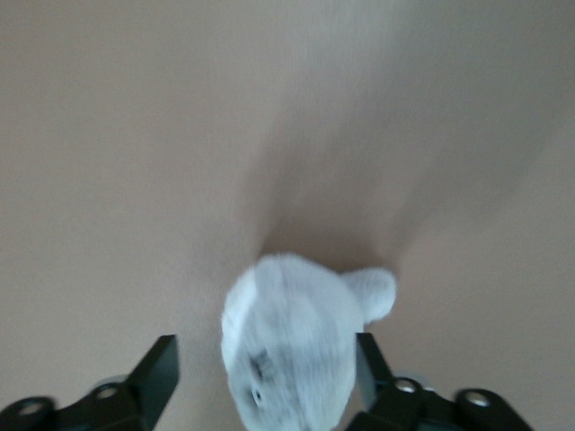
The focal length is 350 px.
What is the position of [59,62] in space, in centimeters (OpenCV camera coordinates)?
(-13.9, -9.4, 20.8)

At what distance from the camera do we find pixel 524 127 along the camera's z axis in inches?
7.68

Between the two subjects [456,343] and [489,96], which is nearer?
[489,96]

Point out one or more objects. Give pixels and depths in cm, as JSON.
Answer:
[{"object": "white plush toy", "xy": [292, 346], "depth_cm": 15.5}]

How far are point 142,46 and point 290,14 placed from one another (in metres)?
0.089

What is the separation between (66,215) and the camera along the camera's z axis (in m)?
0.224

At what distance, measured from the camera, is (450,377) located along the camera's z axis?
0.226 metres

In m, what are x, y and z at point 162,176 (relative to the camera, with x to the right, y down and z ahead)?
(-0.079, -0.025, 0.216)

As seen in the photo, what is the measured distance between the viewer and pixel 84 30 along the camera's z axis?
0.204 m

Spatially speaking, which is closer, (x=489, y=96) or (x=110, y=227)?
(x=489, y=96)

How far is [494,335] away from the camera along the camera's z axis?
21.9cm

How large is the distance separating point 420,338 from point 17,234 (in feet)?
0.898

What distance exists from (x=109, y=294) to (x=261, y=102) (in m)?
0.161

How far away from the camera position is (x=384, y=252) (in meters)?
0.214

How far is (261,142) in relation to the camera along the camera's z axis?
8.18 inches

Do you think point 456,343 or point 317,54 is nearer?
point 317,54

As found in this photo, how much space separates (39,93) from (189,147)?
99mm

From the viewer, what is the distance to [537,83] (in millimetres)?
190
